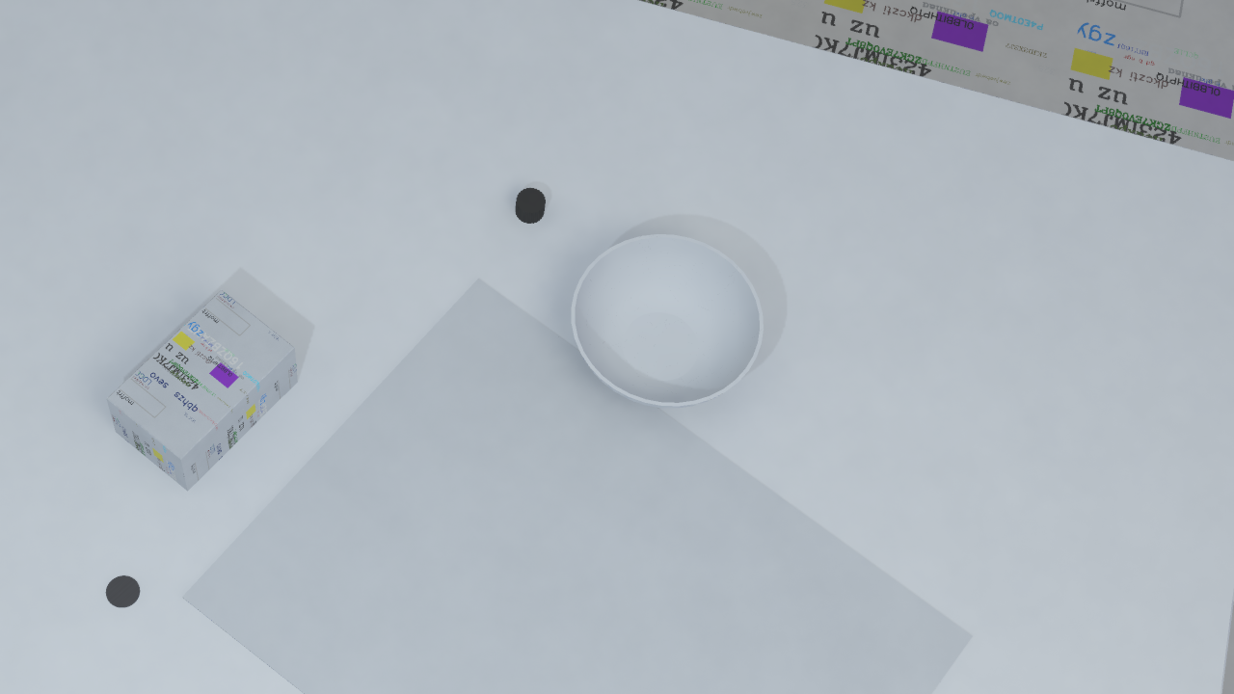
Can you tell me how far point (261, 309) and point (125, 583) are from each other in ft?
0.84

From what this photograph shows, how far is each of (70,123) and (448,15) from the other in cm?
34.2

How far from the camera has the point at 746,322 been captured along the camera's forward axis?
1732mm

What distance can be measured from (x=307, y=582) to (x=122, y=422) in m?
0.19

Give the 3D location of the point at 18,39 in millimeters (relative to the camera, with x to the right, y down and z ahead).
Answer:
(-516, -266, 1830)

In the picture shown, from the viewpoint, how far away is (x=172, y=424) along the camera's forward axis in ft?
5.30

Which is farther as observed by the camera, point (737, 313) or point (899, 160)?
point (899, 160)

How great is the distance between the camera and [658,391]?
172.8 centimetres

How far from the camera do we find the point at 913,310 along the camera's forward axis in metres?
1.79

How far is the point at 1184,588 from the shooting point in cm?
170.4

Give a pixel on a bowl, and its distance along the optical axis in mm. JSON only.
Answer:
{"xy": [666, 320], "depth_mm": 1761}

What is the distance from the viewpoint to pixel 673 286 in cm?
176.5

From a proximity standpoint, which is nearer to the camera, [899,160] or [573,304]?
[573,304]

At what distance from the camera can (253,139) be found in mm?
1808

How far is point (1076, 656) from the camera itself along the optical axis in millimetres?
1669

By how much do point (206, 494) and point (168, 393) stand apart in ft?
0.29

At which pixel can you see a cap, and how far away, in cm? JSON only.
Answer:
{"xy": [530, 205], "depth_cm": 178.4}

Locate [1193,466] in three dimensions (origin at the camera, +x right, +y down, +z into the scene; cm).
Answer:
(47.8, 9.9, 175.5)
